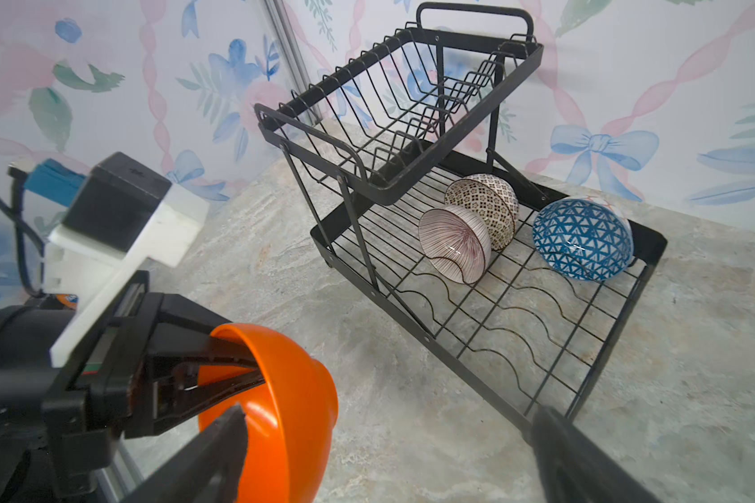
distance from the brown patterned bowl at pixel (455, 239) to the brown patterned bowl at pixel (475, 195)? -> 2.9 inches
